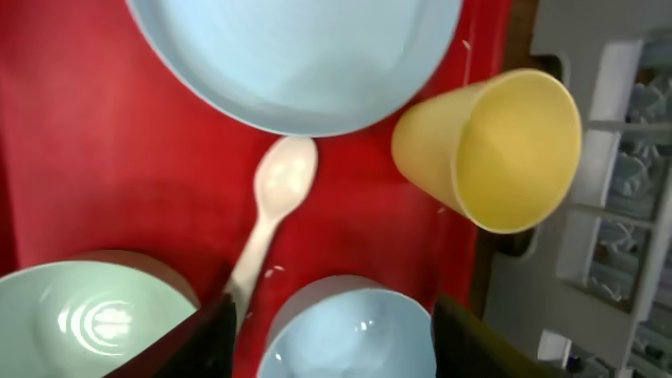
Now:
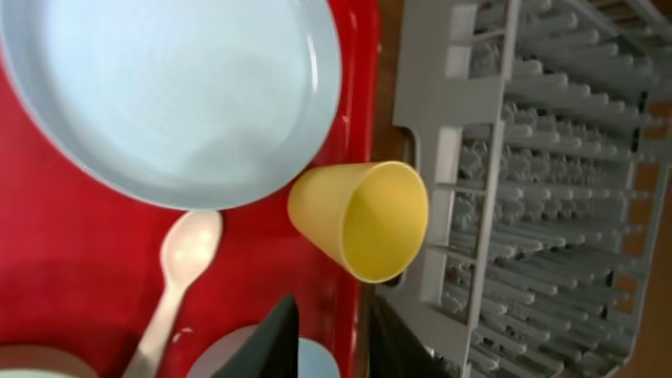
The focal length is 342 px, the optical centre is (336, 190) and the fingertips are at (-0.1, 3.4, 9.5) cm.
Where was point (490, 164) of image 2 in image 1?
out of view
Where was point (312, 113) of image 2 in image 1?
[426, 31]
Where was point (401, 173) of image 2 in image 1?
[540, 86]
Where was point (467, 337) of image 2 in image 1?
[630, 330]
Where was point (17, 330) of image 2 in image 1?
[132, 238]
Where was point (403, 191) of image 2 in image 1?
[543, 111]
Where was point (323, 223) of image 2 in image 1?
[432, 157]
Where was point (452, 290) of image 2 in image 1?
[603, 273]
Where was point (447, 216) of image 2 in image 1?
[606, 168]
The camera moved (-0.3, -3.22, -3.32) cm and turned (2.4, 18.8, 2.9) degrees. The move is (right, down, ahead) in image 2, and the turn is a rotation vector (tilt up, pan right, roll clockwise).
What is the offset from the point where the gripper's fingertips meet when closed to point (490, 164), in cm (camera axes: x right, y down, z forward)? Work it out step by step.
Same point in image 1: out of view, so can't triangulate
Estimated depth ≈ 24.4 cm
Right of the camera = (x - centre x) · depth / focal length = (490 - 336) · 24.4 / 342 = 11.0 cm
Down from the camera = (y - centre y) · depth / focal length = (164 - 190) · 24.4 / 342 = -1.9 cm
From the fingertips = (right, down, depth) - fingertips = (11.0, -1.9, 24.4) - (-0.1, 3.4, 9.5) = (11.1, -5.3, 14.9) cm
Between the fingers? no
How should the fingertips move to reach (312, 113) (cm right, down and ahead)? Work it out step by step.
Same point in image 1: (426, 31)
Lens distortion: small
Corrected for the turn = (426, 31) rotated by (-2.4, -18.8, -2.9) degrees = (304, 51)
Shift in y = 51 - 113 = -62 px
Pixels from centre = 51 - 190 = -139 px
Depth = (focal length · move down - pixels from centre · move ahead) / shift = (342 · (-3.22) - (-139) · (-3.32)) / (-62) = (-1101.24 - 461.48) / (-62) = -1562.72 / (-62) = 25.2 cm
Right of the camera = (x - centre x) · depth / focal length = (312 - 336) · 25.2 / 342 = -1.8 cm
Down from the camera = (y - centre y) · depth / focal length = (113 - 190) · 25.2 / 342 = -5.7 cm
From the fingertips = (right, down, depth) - fingertips = (-1.8, -5.7, 25.2) - (-0.1, 3.4, 9.5) = (-1.7, -9.1, 15.7) cm
Between the fingers? no
